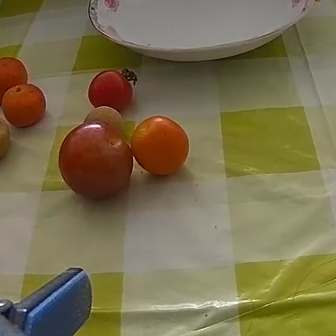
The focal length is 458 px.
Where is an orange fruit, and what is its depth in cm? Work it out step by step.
Position in the image: (160, 145)
Endpoints: (138, 123), (182, 167)
Size in pixels = √((182 - 138)² + (167 - 123)²) = 62 px
Physical size ≈ 3.4 cm
Distance from the camera = focal length × physical size / size in pixels = 458 × 3.4 / 62 = 25.1 cm
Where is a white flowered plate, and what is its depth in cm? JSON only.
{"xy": [204, 1], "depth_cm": 37.6}
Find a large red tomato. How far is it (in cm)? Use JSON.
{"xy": [95, 159], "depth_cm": 23.0}
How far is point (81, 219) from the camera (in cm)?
24.1
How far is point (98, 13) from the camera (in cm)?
33.4
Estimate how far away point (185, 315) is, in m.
0.203
